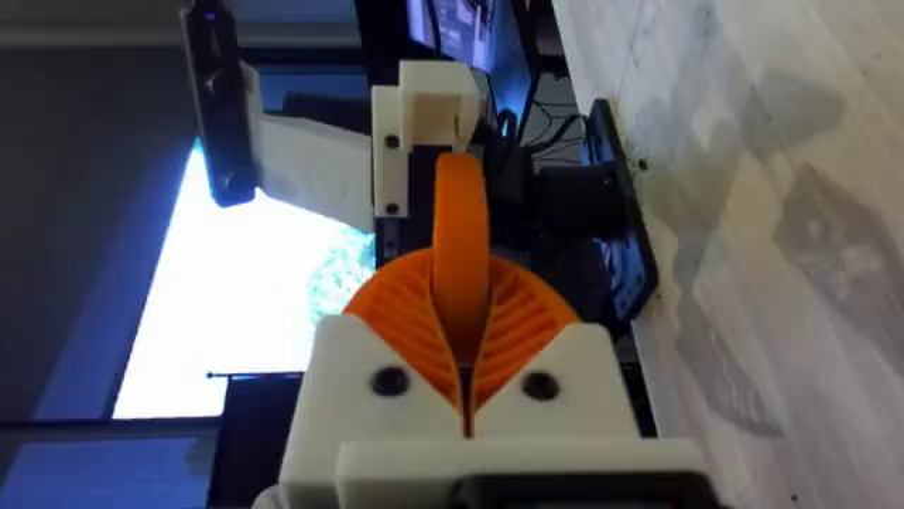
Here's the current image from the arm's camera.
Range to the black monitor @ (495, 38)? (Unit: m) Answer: Depth: 1.077 metres.
